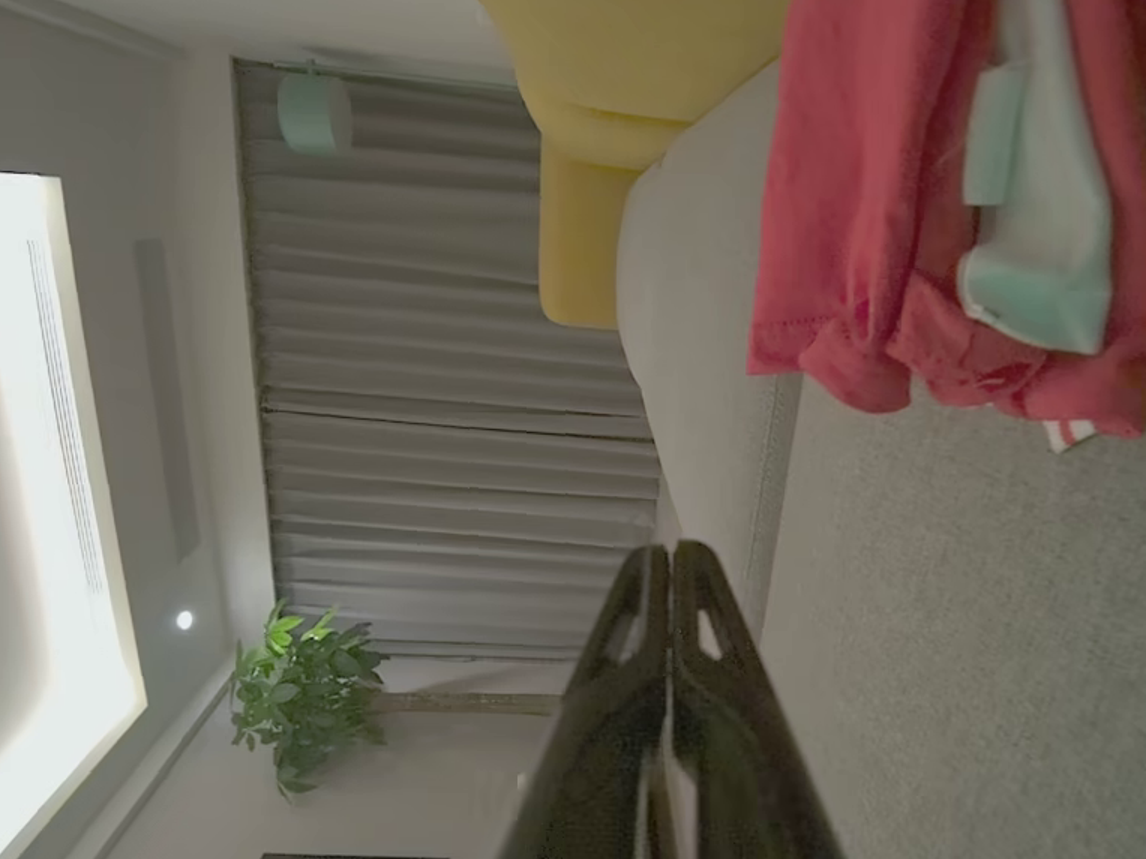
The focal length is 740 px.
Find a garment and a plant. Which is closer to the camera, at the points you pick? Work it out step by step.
Garment: pixel (864, 323), depth: about 17.1 cm
Plant: pixel (305, 670), depth: about 327.2 cm
Comparison: 17.1 < 327.2
Closer to the camera: garment
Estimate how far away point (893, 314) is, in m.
0.164
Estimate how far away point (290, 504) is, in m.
3.888
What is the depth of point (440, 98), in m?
3.268
